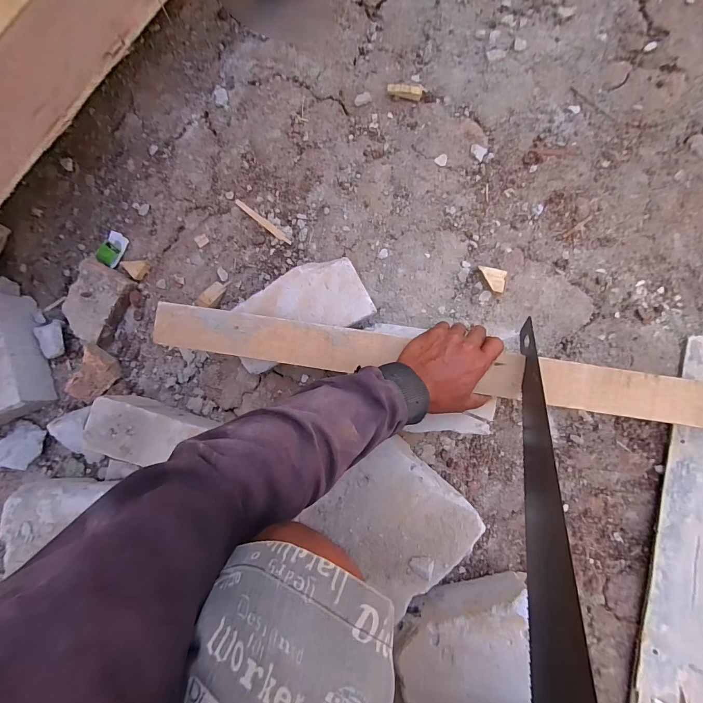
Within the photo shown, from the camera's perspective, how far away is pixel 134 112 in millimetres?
600

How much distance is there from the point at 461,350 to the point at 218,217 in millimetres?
454

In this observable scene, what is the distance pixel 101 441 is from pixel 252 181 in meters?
0.463

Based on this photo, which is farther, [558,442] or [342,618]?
[558,442]

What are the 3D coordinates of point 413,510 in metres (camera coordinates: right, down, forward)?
(0.081, 0.208, 0.468)

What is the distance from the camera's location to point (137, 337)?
0.624m

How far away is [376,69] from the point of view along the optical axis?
1.912ft

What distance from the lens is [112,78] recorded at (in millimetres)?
601

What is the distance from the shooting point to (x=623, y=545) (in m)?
0.521

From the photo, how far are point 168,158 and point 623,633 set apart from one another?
100.2cm

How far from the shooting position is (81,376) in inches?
22.39

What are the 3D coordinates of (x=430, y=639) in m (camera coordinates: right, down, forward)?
(0.100, 0.366, 0.454)

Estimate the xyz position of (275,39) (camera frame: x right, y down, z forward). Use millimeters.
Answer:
(-125, -512, 587)

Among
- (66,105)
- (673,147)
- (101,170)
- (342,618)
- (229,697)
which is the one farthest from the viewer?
(101,170)

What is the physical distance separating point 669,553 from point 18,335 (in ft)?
3.403

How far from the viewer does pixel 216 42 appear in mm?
608

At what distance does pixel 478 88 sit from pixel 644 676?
87.8 cm

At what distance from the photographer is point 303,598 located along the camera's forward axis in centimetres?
16.4

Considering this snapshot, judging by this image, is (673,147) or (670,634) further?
(673,147)

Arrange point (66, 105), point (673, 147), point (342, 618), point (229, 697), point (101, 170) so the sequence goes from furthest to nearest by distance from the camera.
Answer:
point (101, 170)
point (673, 147)
point (66, 105)
point (342, 618)
point (229, 697)

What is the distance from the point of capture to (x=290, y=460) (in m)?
0.249

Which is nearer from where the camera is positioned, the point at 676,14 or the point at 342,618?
the point at 342,618

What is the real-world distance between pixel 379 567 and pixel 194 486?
366 millimetres
